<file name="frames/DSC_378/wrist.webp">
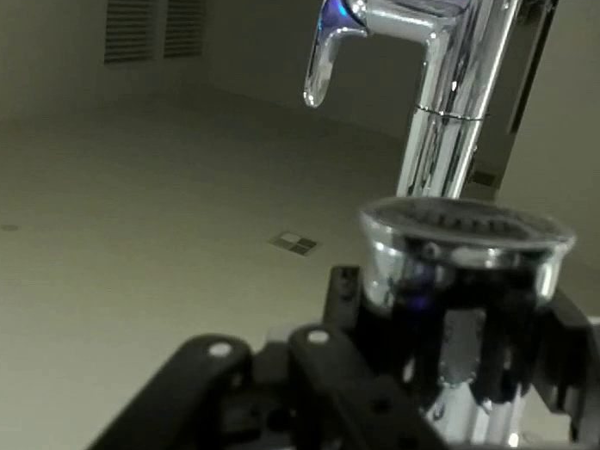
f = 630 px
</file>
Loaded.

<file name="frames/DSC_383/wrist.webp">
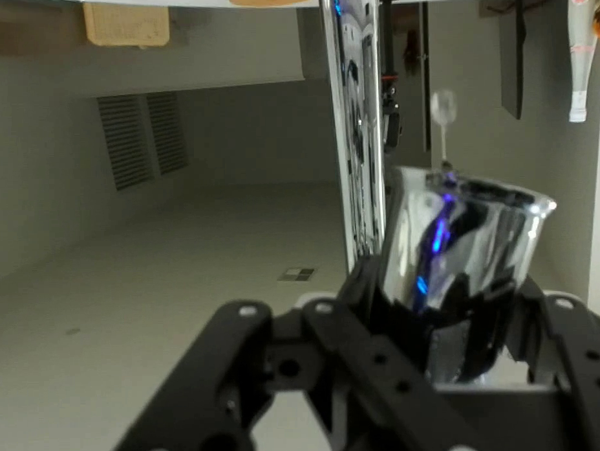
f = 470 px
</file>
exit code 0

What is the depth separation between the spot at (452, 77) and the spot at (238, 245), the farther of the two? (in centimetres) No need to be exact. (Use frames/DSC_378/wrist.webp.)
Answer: about 406 centimetres
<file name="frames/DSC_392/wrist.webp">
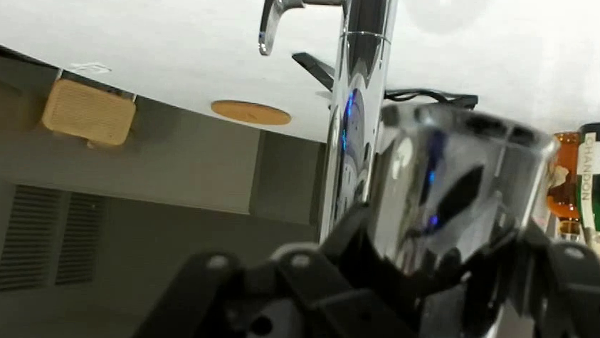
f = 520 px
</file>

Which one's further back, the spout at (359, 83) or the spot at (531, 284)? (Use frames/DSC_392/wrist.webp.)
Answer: the spout at (359, 83)
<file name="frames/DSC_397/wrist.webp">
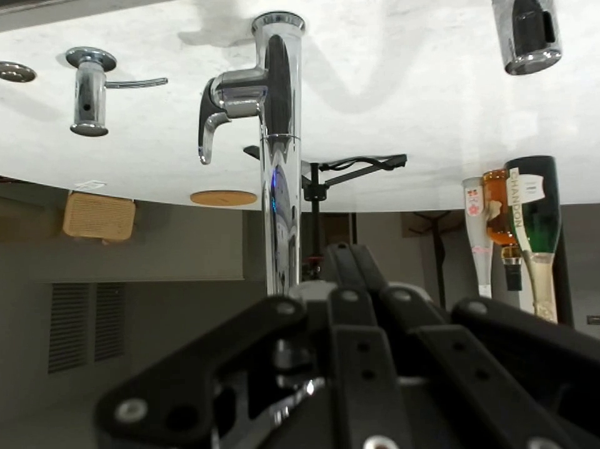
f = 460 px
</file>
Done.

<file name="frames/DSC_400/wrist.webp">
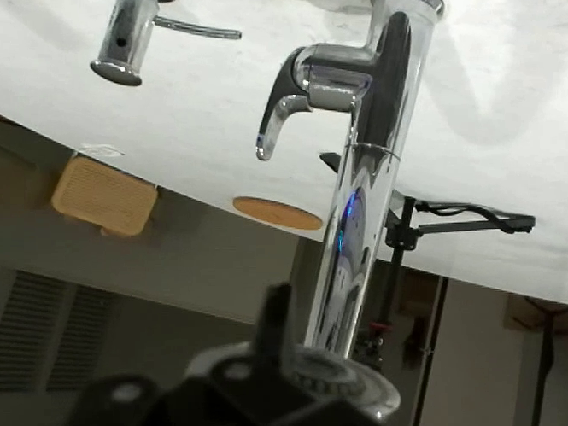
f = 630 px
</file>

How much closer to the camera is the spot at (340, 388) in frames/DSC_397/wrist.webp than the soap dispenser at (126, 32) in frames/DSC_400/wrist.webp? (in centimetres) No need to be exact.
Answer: 39 centimetres
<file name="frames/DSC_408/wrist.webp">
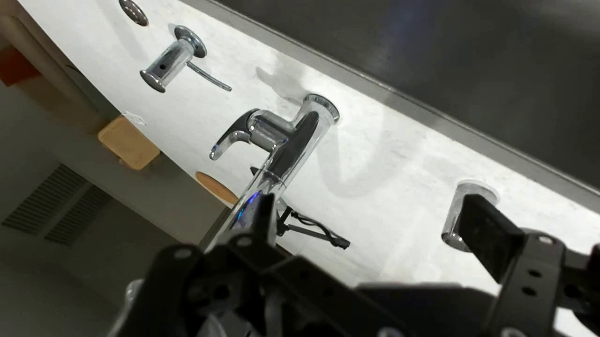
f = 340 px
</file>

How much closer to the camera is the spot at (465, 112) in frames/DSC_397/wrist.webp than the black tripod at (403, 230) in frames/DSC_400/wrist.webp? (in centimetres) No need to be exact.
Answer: 24 centimetres
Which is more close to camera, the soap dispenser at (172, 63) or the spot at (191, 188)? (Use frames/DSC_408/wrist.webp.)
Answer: the soap dispenser at (172, 63)
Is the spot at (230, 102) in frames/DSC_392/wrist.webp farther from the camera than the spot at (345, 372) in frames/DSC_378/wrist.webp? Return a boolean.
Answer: true
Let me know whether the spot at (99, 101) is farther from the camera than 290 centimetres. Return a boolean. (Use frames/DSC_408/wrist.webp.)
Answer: true
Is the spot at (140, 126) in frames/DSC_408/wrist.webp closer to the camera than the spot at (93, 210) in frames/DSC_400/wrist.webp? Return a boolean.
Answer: true
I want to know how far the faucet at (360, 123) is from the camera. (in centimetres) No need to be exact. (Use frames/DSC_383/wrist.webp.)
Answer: about 29 centimetres
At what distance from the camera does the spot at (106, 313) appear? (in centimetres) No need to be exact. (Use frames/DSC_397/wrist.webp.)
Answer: about 726 centimetres
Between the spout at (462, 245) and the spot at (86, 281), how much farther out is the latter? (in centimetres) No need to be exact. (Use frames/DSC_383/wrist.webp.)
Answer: about 471 centimetres
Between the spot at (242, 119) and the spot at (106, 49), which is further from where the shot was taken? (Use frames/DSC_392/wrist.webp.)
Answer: the spot at (242, 119)
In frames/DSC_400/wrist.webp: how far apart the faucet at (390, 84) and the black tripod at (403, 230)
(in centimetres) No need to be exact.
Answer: about 56 centimetres
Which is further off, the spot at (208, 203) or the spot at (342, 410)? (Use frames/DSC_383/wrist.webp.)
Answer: the spot at (208, 203)
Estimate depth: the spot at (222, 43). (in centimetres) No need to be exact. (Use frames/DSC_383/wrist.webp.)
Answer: about 537 centimetres
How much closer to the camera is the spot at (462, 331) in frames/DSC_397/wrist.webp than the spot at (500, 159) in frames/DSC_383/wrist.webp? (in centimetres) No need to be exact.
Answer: 470 centimetres
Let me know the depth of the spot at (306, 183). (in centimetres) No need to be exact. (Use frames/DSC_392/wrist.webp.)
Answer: about 611 centimetres
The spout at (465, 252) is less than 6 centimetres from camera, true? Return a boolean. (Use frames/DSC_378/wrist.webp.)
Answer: false
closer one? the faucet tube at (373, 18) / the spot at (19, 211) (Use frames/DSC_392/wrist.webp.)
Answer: the faucet tube at (373, 18)
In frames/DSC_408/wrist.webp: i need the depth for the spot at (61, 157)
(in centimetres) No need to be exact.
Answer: about 559 centimetres
